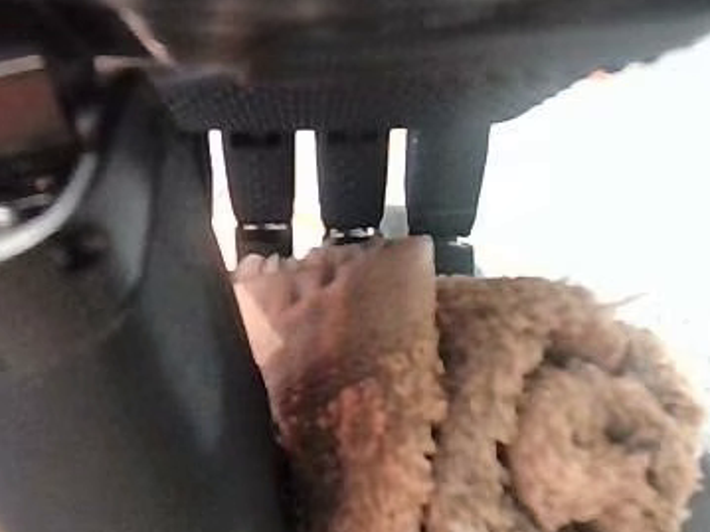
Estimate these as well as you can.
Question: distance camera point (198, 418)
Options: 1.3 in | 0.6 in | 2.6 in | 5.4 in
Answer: 2.6 in

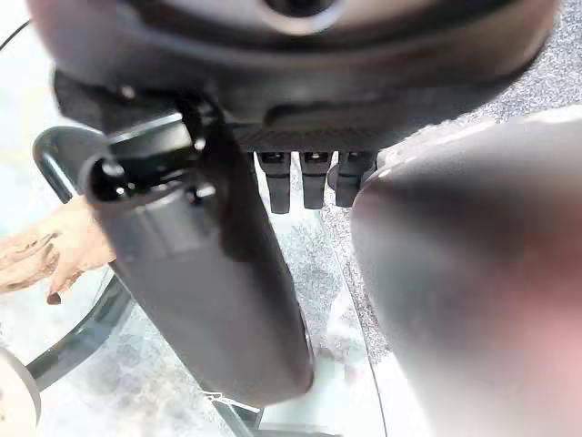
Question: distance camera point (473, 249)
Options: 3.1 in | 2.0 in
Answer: 3.1 in

